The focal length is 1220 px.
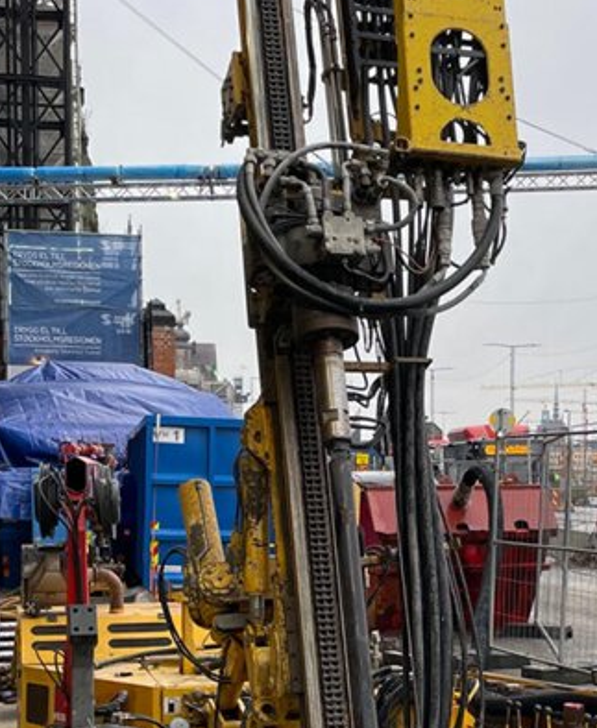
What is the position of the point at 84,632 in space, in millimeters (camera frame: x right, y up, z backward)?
(-857, -1079, -4863)

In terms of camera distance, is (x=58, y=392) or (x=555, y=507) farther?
(x=58, y=392)

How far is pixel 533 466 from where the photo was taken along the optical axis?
9712 mm

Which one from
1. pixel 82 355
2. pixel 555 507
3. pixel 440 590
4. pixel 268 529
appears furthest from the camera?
pixel 82 355

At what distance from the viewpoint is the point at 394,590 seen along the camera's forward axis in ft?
22.6

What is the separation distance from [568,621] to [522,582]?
0.51 meters

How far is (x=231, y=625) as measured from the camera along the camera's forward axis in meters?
4.47

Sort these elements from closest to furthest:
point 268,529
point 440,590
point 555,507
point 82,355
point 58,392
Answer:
point 440,590, point 268,529, point 555,507, point 58,392, point 82,355

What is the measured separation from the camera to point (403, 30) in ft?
12.2

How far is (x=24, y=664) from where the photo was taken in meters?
5.99

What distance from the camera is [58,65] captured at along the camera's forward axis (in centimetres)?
3694

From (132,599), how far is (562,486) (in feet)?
10.8

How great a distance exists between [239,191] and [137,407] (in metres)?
17.1

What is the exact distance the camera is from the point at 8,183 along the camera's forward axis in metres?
27.9

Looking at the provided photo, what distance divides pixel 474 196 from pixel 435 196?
0.14 m

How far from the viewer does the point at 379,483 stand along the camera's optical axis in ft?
28.9

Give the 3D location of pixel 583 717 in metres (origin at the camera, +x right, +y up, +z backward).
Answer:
(1.30, -1.62, -5.42)

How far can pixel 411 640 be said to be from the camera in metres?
3.50

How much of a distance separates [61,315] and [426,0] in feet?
81.9

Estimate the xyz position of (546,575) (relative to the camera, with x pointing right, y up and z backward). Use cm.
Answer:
(189, -161, -913)

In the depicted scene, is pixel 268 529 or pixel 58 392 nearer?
pixel 268 529

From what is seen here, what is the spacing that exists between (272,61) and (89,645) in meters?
2.37

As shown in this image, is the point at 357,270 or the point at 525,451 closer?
the point at 357,270
